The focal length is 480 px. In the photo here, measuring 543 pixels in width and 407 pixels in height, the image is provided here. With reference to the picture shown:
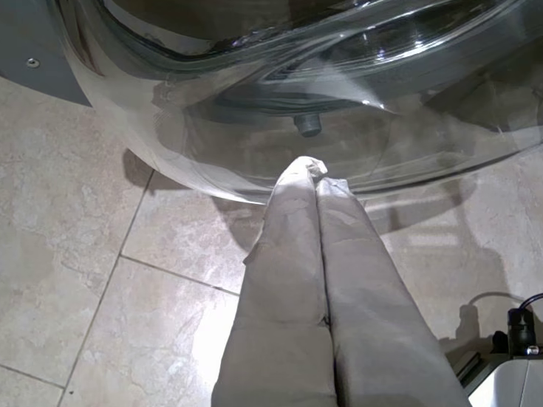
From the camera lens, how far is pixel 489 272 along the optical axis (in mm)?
750

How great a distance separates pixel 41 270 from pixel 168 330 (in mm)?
229

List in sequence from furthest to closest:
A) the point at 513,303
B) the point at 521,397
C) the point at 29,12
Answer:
the point at 513,303, the point at 521,397, the point at 29,12

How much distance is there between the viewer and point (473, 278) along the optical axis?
74.8 centimetres

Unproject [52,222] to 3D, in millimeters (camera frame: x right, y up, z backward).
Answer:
(-359, -31, -777)

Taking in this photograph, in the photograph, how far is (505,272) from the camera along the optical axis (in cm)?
74.9

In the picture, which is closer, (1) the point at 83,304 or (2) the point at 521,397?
(2) the point at 521,397

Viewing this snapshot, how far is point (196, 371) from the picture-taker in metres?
0.716

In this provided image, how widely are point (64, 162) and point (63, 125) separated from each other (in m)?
0.066

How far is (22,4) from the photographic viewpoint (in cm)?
25.0

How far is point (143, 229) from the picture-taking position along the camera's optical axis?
77.3cm

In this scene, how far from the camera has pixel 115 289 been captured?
2.455 feet

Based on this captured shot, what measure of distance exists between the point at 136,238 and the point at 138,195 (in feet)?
0.239

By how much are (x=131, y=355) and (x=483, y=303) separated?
54.7 cm

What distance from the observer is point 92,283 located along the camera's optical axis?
2.465 ft

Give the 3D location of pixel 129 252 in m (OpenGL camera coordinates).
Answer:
(-0.228, -0.078, -0.764)

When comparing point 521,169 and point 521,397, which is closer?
point 521,397

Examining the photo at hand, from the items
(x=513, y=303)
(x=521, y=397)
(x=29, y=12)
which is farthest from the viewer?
(x=513, y=303)

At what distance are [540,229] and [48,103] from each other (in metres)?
0.850

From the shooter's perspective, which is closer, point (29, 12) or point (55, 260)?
point (29, 12)

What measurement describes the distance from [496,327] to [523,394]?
10.79 inches

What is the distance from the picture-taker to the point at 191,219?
77.7 cm

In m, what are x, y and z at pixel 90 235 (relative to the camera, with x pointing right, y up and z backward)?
(-0.294, -0.051, -0.772)
